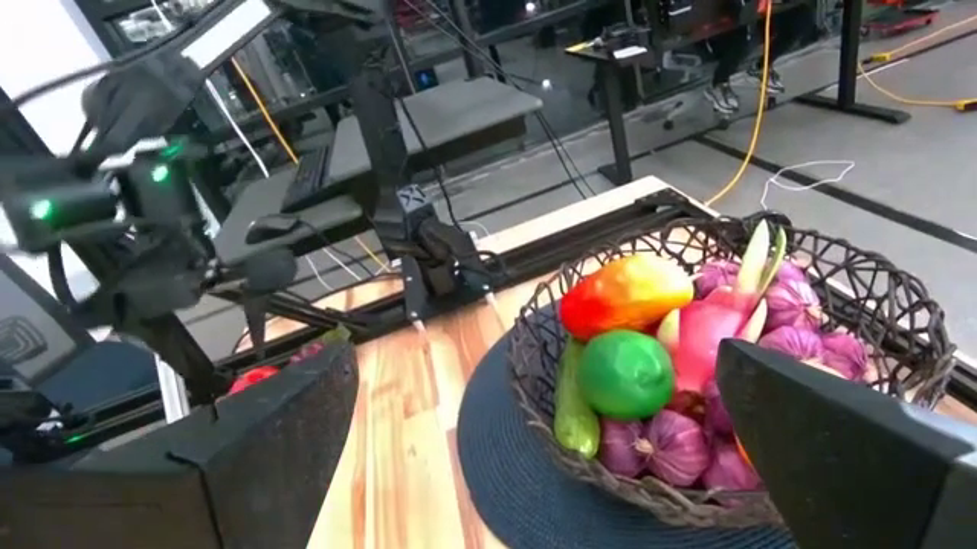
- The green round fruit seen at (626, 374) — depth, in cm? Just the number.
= 34.2
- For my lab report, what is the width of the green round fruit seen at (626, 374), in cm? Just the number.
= 6.8
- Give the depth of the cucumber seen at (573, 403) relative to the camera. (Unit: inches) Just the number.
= 15.1
